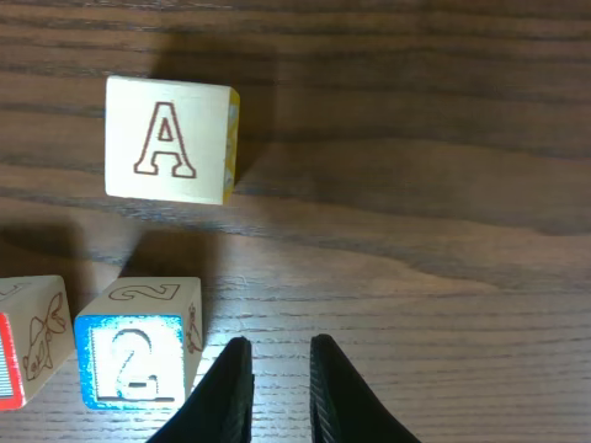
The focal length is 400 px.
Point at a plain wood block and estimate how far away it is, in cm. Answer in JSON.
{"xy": [171, 129], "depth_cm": 9.8}
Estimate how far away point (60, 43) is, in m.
0.122
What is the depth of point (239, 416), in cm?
7.3
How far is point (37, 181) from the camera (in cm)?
13.0
